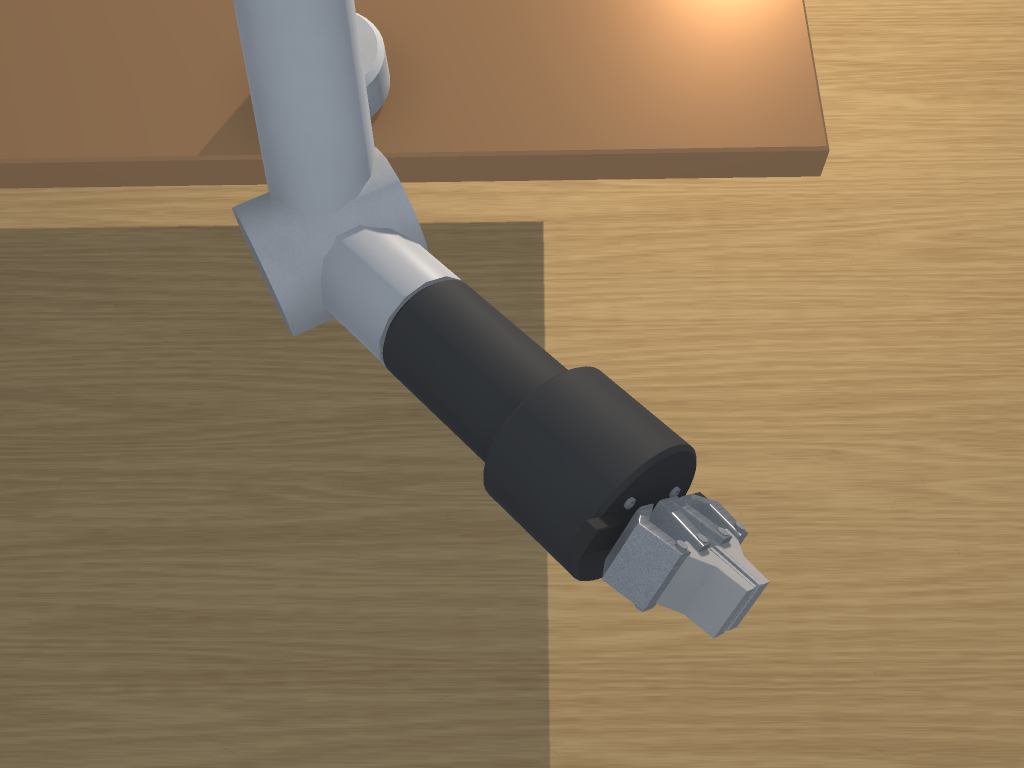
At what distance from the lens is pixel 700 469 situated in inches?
52.28

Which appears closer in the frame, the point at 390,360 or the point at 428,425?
the point at 390,360

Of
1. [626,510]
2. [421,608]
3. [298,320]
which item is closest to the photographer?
[626,510]

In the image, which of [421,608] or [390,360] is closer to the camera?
[390,360]

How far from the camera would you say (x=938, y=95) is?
1.594 m

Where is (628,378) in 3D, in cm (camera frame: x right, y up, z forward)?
(15.0, 0.7, 138.9)

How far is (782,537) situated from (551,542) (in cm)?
94.1

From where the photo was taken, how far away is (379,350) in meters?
0.464

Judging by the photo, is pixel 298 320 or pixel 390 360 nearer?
pixel 390 360

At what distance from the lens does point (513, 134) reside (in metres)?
0.700

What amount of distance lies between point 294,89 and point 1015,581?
1.103 metres

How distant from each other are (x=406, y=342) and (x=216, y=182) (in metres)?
0.333

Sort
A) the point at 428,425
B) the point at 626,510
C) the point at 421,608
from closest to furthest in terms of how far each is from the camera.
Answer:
the point at 626,510 < the point at 421,608 < the point at 428,425

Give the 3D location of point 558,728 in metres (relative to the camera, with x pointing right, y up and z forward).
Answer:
(0.051, -0.379, 1.190)

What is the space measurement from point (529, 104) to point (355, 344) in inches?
29.81

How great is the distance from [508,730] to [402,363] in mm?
836

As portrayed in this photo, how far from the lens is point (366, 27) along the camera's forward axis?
70.0cm

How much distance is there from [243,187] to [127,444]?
0.416 m

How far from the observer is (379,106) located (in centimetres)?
70.7

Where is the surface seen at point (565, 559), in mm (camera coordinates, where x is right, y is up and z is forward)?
(20, -65, 402)

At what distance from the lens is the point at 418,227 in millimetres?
487

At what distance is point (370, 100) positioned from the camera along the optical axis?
0.693m

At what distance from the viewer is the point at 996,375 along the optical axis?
1376 mm
